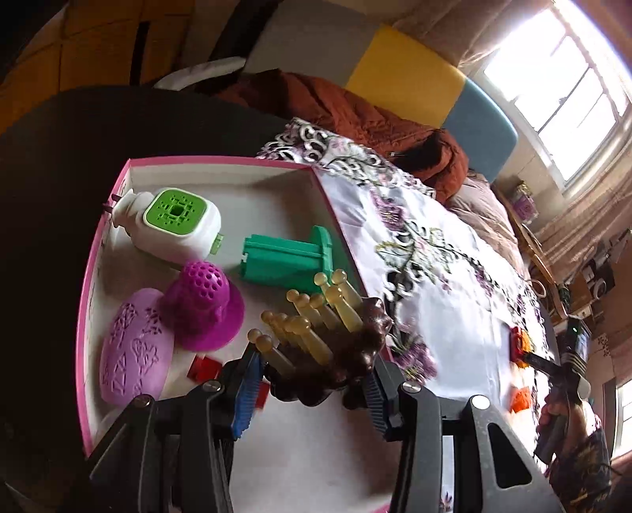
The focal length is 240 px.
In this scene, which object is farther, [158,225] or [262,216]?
[262,216]

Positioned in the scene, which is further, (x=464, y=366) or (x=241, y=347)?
(x=464, y=366)

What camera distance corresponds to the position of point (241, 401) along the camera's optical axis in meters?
0.072

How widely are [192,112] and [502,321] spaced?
2.032 feet

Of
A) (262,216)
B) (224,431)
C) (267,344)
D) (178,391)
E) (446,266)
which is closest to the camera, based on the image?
(224,431)

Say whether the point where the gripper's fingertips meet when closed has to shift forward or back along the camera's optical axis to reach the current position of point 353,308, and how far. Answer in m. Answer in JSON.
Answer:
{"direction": "back", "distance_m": 0.029}

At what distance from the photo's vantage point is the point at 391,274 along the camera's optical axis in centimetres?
25.3

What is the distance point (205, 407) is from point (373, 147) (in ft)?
1.995

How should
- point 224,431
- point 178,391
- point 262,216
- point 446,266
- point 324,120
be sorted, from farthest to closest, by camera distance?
point 324,120 → point 446,266 → point 262,216 → point 178,391 → point 224,431

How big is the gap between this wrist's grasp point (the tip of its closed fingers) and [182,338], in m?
0.080

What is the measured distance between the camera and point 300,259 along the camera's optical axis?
0.518 feet

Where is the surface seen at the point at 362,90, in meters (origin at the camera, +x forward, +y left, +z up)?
(0.655, -0.180, 0.651)

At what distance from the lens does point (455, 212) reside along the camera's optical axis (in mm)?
580

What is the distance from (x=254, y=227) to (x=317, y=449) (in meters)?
0.180

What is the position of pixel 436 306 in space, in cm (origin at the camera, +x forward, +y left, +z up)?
(24.9, -14.3, -3.4)

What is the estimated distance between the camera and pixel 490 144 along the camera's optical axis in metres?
0.696

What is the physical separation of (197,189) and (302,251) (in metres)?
0.127

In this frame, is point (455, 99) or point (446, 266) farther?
point (455, 99)

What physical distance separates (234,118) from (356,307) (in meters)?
0.349

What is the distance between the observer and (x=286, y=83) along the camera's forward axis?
1.712 ft

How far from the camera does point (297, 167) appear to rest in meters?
0.229

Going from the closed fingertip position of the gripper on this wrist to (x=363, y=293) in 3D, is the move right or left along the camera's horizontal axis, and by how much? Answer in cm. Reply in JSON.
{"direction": "right", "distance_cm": 3.8}

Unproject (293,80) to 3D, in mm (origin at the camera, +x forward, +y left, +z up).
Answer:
(534, 50, 564)

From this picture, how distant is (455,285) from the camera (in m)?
0.295

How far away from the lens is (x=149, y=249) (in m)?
0.125

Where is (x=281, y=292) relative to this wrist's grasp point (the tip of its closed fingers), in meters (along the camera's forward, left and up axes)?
(0.049, 0.022, 0.022)

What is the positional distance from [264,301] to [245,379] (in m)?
0.093
